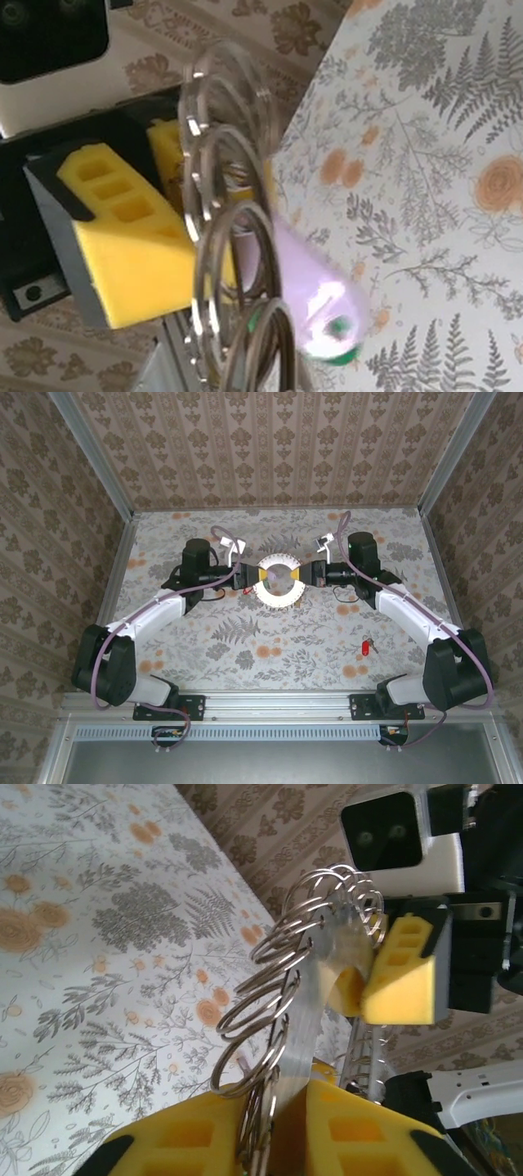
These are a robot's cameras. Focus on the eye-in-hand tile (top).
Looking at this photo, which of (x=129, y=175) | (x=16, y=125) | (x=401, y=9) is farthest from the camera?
(x=401, y=9)

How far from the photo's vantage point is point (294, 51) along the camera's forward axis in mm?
764

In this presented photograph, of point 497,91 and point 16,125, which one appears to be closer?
point 16,125

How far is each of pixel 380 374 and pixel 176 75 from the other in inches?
18.64

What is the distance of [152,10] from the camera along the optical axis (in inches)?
27.39

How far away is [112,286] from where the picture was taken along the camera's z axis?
14.8 centimetres

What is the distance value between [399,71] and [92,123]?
401 millimetres

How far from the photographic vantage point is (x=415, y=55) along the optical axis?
1.718 ft

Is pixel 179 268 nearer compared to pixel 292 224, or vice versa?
pixel 179 268

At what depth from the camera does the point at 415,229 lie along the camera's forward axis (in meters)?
0.430

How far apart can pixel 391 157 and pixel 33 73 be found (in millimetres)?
360

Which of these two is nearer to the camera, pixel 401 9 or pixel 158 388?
pixel 401 9

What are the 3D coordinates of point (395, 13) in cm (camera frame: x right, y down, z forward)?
(13.6, -18.4, 58.4)

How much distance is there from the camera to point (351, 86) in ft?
1.984

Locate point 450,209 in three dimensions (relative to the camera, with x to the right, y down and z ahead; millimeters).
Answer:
(138, 10, 407)

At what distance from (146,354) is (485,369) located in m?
0.600

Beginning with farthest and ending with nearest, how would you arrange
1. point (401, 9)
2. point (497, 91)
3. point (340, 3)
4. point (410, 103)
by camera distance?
1. point (340, 3)
2. point (401, 9)
3. point (410, 103)
4. point (497, 91)

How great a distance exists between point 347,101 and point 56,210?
0.481m

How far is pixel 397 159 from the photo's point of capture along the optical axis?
1.592 ft

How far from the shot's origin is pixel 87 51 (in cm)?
19.4

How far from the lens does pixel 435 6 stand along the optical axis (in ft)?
1.728

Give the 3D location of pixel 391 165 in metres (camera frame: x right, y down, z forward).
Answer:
(0.113, -0.026, 0.490)
